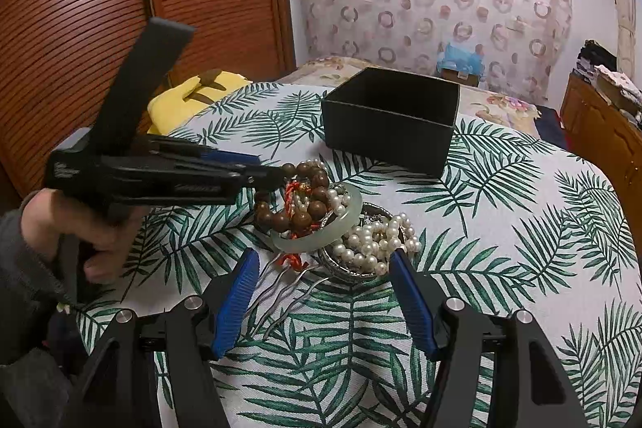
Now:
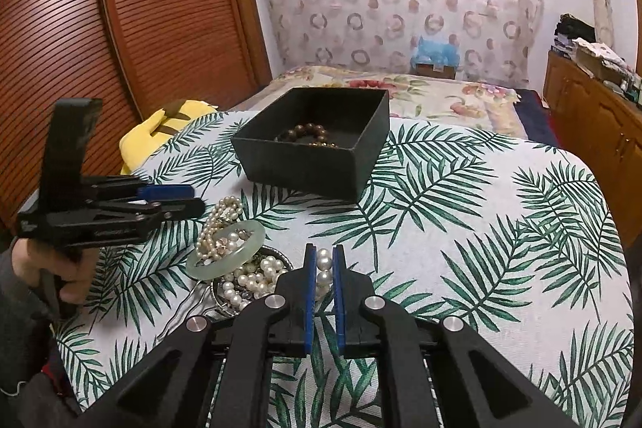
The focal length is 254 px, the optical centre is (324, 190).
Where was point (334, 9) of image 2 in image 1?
[366, 4]
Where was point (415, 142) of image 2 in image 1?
[475, 134]
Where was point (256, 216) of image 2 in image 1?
[343, 180]
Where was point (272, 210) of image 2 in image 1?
[359, 176]
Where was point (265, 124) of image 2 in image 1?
[346, 94]
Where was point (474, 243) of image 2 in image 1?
[534, 222]
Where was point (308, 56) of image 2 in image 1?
[335, 47]
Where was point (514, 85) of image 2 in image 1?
[534, 101]
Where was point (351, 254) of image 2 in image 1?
[443, 221]
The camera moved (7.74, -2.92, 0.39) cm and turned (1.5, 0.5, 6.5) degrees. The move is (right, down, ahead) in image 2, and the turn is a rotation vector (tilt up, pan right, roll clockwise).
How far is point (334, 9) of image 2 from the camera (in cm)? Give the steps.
Match in image 1: (366, 4)
Lens distortion: too large to triangulate
Depth by eye ≈ 167.7 cm
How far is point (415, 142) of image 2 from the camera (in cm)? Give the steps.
Match in image 1: (475, 134)
Lens distortion: too large to triangulate
Depth by eye ≈ 27.9 cm
